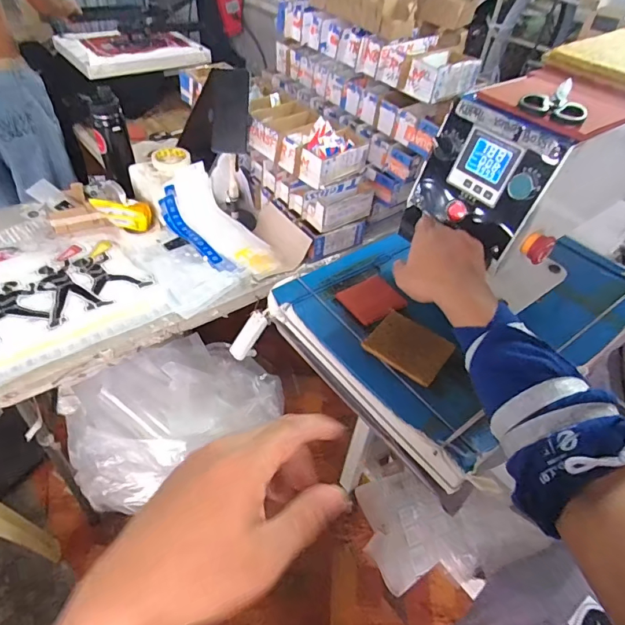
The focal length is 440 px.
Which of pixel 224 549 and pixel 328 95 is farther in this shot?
pixel 328 95

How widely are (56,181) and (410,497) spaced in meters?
1.59

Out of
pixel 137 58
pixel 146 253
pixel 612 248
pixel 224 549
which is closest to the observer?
pixel 224 549

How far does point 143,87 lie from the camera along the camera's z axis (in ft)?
5.75

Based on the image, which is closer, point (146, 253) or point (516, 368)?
point (516, 368)

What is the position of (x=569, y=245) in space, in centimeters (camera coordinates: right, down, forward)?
(50.8, -13.2, 87.0)

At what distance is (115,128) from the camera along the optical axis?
111.0 centimetres

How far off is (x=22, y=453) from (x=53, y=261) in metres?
0.81

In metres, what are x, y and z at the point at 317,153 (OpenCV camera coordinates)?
(0.011, -0.366, 1.011)

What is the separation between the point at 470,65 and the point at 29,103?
1.36 metres

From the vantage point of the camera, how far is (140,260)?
3.465 feet

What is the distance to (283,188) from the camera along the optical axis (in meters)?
1.12

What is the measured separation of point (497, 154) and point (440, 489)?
0.43m

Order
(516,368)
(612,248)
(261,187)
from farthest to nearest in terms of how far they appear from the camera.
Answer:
(261,187), (612,248), (516,368)

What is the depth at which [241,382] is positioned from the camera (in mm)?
1259

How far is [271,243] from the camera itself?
1166 millimetres

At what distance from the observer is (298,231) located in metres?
1.09

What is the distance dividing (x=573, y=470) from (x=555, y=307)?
0.52m

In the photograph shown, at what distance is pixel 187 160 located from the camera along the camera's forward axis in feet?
3.85

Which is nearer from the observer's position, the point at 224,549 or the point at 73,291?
the point at 224,549

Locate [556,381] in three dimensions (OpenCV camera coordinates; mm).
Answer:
(200, 56, 361)

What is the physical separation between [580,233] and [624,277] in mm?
150

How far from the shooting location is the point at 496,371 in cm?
39.1
